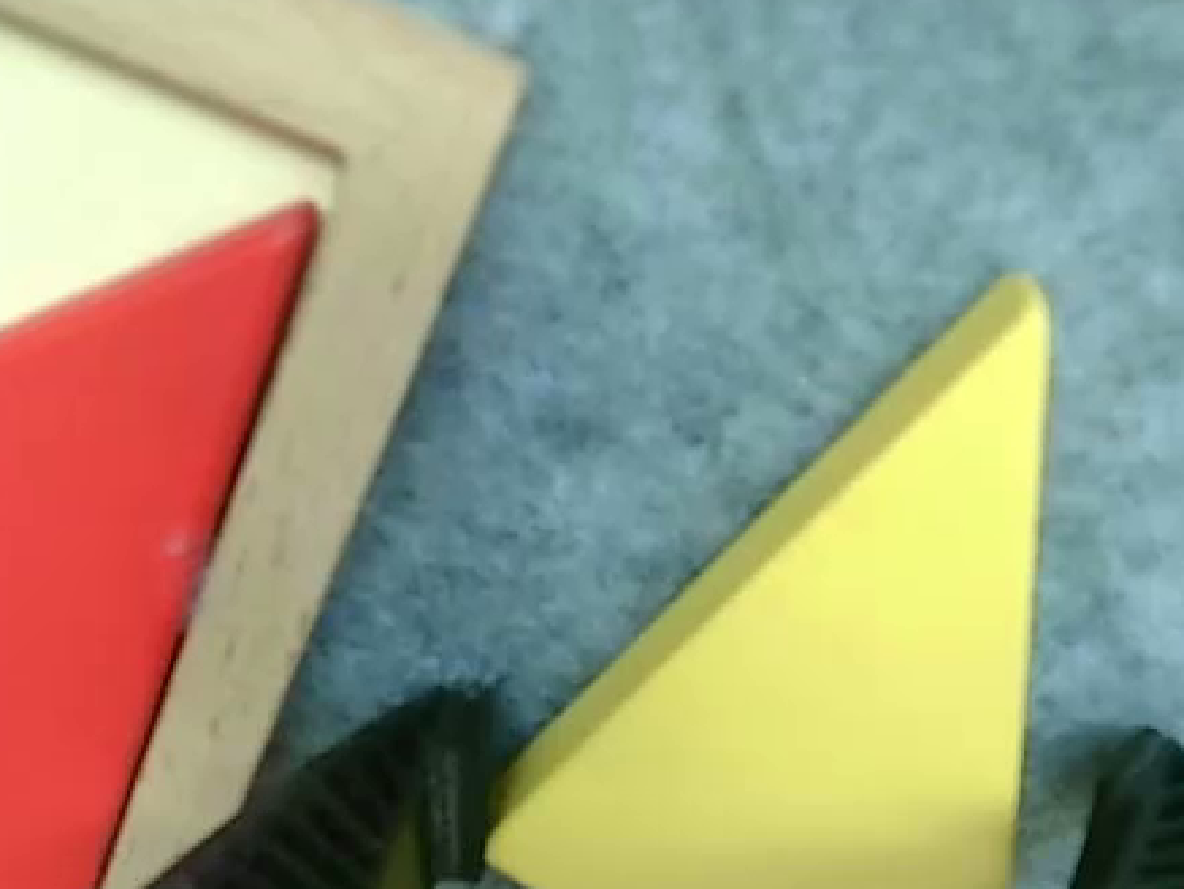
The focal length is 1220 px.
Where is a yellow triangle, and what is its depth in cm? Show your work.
Position in the image: (773, 803)
Edges: (598, 680), (1023, 710)
Apparent size = sqrt((1023 - 598)^2 + (710 - 680)^2) = 426 px
Real size ≈ 3.6 cm
Depth = focal length * real size / apparent size = 1220 * 3.6 / 426 = 10.3 cm
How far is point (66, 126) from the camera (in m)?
0.088
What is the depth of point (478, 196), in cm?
8.6
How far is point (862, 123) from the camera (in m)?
0.091
